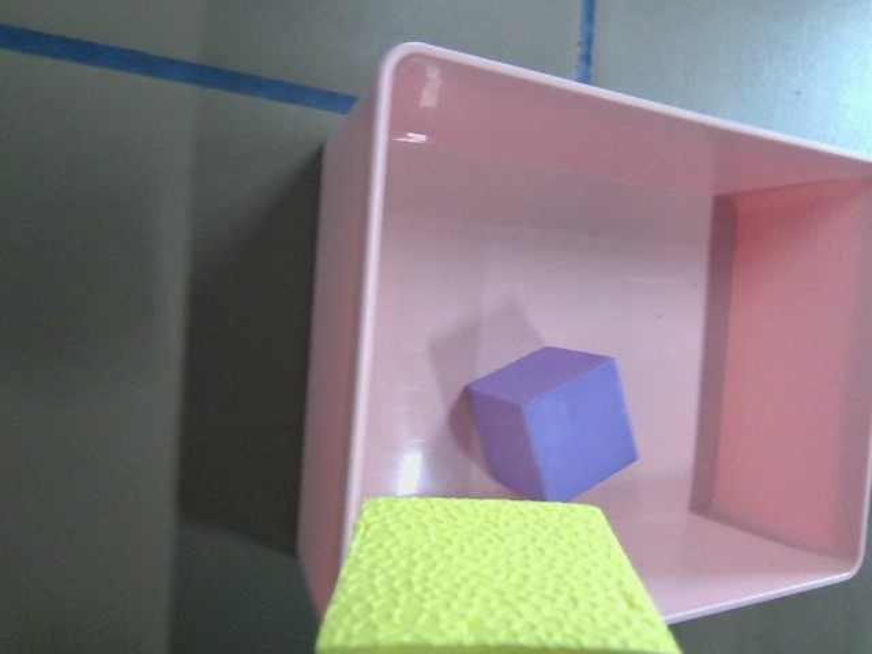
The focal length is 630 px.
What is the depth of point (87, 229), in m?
0.278
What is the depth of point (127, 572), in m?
0.293
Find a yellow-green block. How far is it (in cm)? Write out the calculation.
Location: (443, 575)
Edges: (339, 575), (636, 575)
Size in pixels = 636 - 339 = 297 px
Real size ~ 4.3 cm
Distance = focal length * real size / size in pixels = 630 * 4.3 / 297 = 9.1 cm
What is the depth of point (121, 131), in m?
0.282
